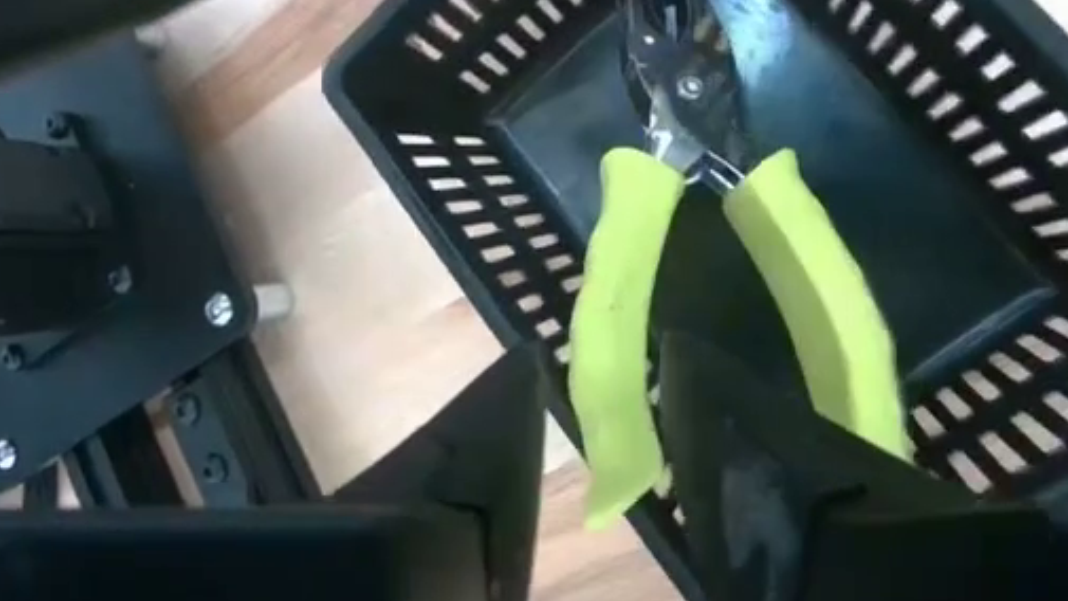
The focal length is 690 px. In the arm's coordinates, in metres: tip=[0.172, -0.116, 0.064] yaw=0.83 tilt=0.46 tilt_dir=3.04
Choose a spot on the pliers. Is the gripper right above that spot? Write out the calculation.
Pliers: pixel (631, 257)
Going straight down, the gripper lands at: (632, 346)
Error right in the image ≈ -0.001 m
Error up in the image ≈ 0.018 m
Image right, in the arm's axes = (cos(yaw), sin(yaw)) = (cos(0.83), sin(0.83)) = (0.675, 0.738)
Image up, in the arm's axes = (-sin(yaw), cos(yaw)) = (-0.738, 0.675)
Move = error right * image right + error up * image up = -0.001 * (0.675, 0.738) + 0.018 * (-0.738, 0.675) = (-0.014, 0.011) m
New position = tip + move = (0.172, -0.116) + (-0.014, 0.011) = (0.158, -0.105) m
Length of the move = sqrt((-0.014)^2 + 0.011^2) = 0.018 m
Lined up (within 0.02 m)? 0.018 < 0.02, so yes
